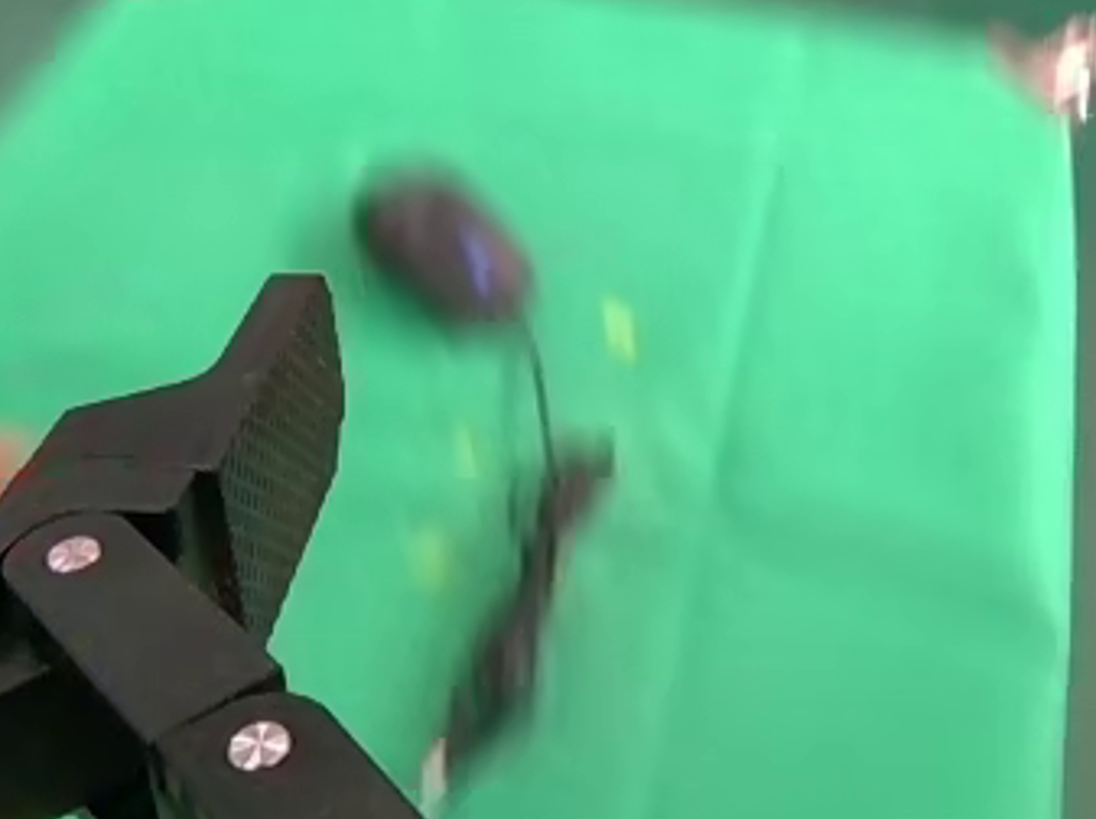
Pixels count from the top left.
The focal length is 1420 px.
**Question:** Is the breadth of the mouse smaller than 4.1 cm?
**Answer:** no

